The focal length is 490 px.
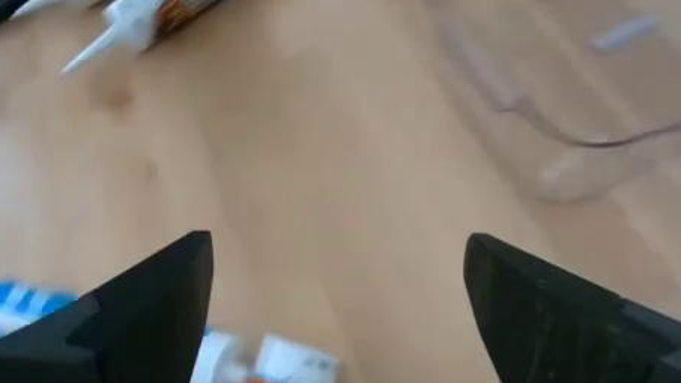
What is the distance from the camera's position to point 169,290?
76mm

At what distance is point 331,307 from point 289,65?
20.4 centimetres

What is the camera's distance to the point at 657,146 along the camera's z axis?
12.42 inches

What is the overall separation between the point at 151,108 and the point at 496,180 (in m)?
0.295

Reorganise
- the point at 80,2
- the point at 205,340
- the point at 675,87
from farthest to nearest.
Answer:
the point at 80,2 → the point at 675,87 → the point at 205,340

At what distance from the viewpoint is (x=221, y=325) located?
335mm

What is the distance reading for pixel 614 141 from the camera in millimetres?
323

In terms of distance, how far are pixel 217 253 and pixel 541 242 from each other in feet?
0.719

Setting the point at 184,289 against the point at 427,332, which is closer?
the point at 184,289

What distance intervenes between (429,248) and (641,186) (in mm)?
130

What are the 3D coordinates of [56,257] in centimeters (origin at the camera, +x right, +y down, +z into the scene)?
(-23.9, 5.6, 38.9)

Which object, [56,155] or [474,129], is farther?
[56,155]

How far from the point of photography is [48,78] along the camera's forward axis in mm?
468

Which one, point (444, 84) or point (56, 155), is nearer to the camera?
point (444, 84)

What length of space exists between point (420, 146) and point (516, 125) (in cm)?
6.5

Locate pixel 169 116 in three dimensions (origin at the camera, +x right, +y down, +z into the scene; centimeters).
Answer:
(-15.1, -6.6, 41.6)

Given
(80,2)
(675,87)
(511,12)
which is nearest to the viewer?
(675,87)

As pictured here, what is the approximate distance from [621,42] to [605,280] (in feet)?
0.549

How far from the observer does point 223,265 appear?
0.352m

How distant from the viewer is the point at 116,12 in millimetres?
415

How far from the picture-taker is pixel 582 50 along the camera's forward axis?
353mm

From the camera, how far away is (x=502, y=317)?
93 millimetres

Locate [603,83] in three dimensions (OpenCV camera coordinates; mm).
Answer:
(174, -72, 340)
